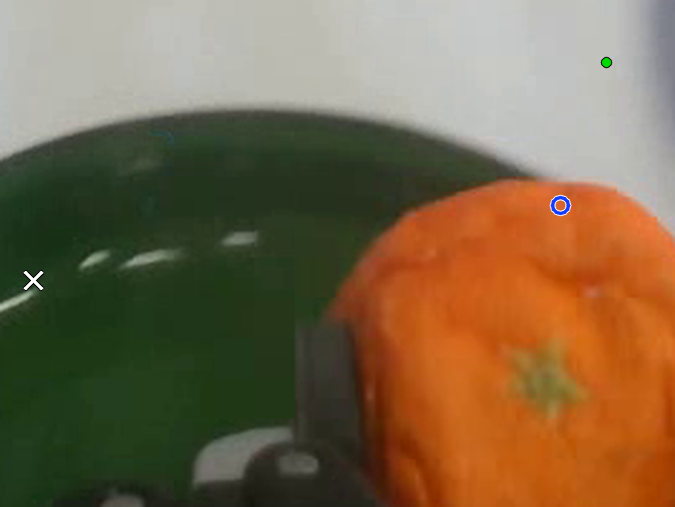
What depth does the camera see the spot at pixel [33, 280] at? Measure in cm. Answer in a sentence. Its depth is about 30.3 cm.
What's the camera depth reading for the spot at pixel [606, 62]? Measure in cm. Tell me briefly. 35.1 cm.
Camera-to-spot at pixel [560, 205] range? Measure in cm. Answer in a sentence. I'd estimate 18.5 cm.
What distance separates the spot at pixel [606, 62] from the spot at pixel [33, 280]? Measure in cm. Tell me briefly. Straight line: 14.0 cm.
